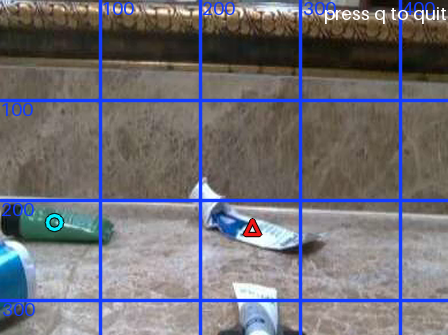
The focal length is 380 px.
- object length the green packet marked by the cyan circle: 10 centimeters
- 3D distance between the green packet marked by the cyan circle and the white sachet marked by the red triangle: 19 centimeters
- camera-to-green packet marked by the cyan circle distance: 35 centimeters
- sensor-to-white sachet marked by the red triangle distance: 39 centimeters
